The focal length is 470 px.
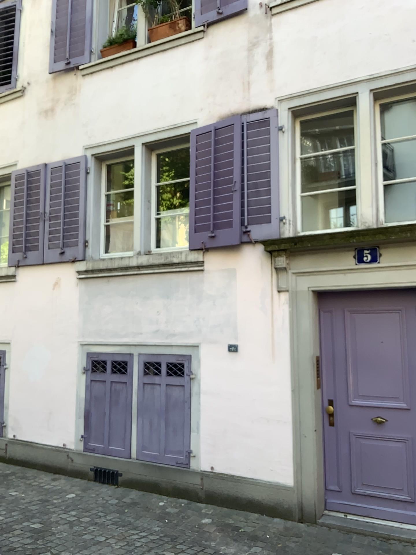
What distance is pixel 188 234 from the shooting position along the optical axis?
499 cm

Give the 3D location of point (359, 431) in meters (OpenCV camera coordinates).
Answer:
(1.39, 1.43, 4.29)

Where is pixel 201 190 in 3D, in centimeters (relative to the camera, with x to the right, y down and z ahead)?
(-8, -90, 493)

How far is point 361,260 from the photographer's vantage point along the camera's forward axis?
13.9 feet

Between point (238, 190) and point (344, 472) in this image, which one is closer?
point (344, 472)

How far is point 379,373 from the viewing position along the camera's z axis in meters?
4.26

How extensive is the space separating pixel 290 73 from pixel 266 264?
1.95 m

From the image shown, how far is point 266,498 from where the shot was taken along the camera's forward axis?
4.38 metres

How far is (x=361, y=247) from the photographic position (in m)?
4.26

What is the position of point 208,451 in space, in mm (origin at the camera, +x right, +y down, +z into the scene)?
(-9, 1789, 4762)

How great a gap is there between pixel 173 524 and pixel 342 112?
4.16m

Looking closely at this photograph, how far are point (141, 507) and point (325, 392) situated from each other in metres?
2.12

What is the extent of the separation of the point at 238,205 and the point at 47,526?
134 inches

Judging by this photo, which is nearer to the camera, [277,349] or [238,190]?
[277,349]

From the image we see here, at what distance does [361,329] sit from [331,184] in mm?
1440

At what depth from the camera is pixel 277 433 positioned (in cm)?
439

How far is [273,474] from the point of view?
437 centimetres

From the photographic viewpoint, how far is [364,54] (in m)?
4.39

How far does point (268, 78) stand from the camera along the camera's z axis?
483cm

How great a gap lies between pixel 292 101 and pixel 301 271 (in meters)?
1.73
